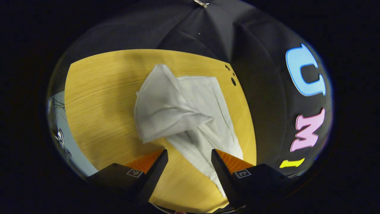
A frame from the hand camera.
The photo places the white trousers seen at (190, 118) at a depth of 172 millimetres.
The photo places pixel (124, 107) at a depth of 108 millimetres.
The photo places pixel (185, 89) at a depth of 197 millimetres.
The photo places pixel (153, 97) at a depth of 139 millimetres.
